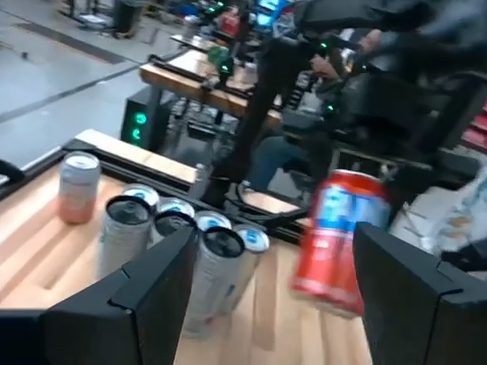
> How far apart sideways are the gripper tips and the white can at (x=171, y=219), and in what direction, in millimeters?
left by 89 mm
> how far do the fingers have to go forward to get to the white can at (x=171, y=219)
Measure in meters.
0.261 m
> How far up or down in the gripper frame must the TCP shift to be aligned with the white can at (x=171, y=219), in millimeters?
down by 119 mm
